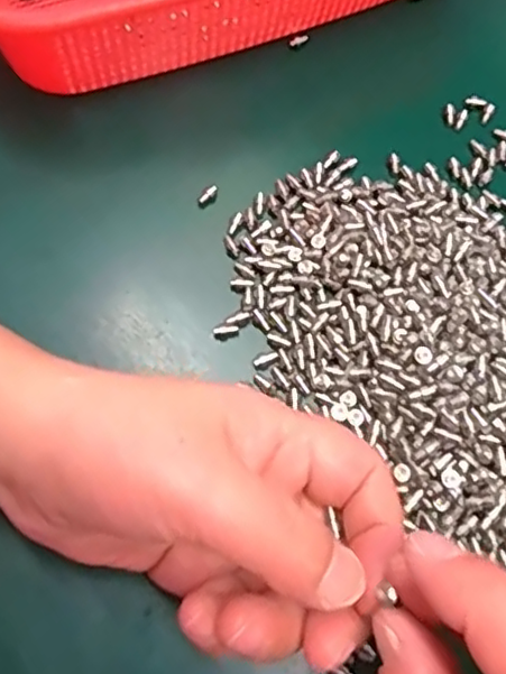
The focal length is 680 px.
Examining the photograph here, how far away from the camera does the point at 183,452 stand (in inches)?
7.44

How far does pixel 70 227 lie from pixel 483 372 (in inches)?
10.80

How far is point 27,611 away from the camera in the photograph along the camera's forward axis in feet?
0.83

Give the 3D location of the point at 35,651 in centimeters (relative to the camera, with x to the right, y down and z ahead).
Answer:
(-7.1, 9.9, 24.8)

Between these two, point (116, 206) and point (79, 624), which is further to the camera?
point (116, 206)

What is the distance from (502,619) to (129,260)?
1.118 ft

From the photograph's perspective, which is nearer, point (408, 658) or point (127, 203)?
point (408, 658)

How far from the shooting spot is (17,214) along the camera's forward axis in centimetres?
40.8

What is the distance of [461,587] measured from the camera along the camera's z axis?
16.4 cm

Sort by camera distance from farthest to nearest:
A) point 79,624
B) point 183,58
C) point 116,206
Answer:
point 116,206
point 183,58
point 79,624

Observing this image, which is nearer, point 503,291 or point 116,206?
point 503,291

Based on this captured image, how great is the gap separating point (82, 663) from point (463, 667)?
125 millimetres

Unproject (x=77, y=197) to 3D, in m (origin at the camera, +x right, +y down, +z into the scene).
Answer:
(-0.110, -0.089, 0.417)

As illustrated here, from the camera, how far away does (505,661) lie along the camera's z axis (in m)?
0.15

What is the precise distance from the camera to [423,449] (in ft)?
0.85

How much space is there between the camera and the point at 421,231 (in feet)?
0.93

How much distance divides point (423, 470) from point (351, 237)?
9.3cm

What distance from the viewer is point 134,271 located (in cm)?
45.3

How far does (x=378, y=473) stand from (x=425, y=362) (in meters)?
0.06

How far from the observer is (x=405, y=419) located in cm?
26.3

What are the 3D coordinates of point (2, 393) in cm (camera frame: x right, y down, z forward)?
(-7.3, 1.4, 20.5)

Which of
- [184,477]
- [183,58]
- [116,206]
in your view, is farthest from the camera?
[116,206]

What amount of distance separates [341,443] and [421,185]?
129 mm
